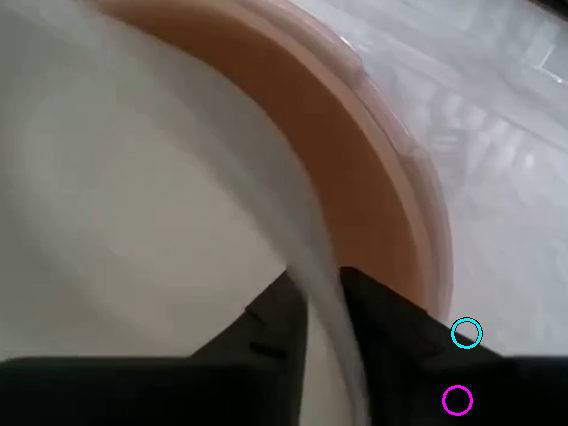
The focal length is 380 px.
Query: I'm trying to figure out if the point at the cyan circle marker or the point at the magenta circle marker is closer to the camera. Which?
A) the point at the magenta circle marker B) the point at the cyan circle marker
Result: A
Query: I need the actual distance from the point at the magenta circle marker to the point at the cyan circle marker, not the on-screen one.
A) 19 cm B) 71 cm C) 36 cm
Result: A
